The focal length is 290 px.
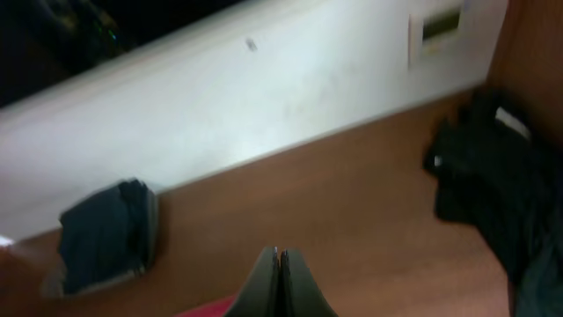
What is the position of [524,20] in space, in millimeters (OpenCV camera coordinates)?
(525, -292, 605)

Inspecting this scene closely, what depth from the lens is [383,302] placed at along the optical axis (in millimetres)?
526

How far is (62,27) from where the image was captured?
574 millimetres

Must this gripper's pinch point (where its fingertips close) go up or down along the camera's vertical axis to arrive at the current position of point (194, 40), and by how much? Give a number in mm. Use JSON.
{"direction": "up", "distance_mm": 276}

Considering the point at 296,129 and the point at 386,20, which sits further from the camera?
the point at 296,129

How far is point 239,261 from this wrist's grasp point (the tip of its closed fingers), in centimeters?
61.5

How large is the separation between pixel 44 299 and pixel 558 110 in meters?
1.324

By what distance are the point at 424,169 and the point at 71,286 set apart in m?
0.932

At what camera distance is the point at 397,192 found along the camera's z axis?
0.652 m

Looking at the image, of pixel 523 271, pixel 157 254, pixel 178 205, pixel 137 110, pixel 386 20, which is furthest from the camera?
pixel 178 205

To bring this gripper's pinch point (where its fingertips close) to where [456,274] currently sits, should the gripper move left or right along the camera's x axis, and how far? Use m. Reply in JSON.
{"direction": "right", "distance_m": 0.324}

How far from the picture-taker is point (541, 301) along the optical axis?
0.451 m

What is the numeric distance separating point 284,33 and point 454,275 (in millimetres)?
576

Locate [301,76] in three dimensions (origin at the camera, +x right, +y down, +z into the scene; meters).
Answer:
(0.054, -0.196, 0.687)

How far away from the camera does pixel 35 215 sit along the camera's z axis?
89.2 cm

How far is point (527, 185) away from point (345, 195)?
0.357 meters

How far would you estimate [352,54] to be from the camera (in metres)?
0.664

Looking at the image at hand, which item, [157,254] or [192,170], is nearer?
[157,254]

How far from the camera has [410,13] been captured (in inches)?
24.11

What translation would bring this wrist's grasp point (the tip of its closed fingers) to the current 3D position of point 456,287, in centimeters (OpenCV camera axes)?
(31.7, 19.7, 41.0)

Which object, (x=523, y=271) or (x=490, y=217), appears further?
(x=490, y=217)

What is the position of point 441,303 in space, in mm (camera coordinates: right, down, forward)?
(285, 256, 497)

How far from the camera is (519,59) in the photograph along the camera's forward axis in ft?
2.129

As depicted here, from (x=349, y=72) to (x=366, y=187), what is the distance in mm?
284

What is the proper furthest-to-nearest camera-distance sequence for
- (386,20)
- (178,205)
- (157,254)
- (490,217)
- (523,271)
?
1. (178,205)
2. (157,254)
3. (386,20)
4. (490,217)
5. (523,271)

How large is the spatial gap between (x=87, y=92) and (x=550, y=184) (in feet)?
3.197

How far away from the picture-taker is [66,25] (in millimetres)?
571
